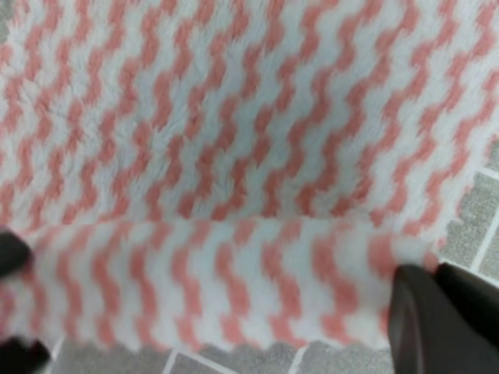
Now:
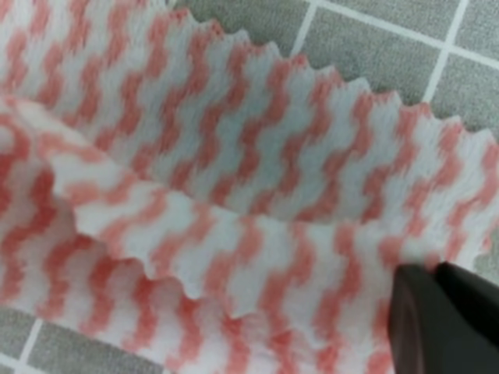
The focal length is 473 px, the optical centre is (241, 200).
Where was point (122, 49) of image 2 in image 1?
out of view
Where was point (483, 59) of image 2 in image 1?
out of view
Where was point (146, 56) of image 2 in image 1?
out of view
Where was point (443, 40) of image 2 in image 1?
out of view
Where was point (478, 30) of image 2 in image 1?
out of view
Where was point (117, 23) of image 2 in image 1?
out of view
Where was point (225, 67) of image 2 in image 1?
out of view
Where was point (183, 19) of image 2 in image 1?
out of view
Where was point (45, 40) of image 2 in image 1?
out of view
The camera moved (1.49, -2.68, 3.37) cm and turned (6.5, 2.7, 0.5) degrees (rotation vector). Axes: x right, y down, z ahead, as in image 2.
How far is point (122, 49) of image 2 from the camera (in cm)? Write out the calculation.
Same point in image 1: out of view, so can't triangulate
Estimated depth ≈ 16.3 cm
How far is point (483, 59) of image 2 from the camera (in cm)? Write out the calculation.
Same point in image 1: out of view, so can't triangulate
Estimated depth ≈ 15.5 cm
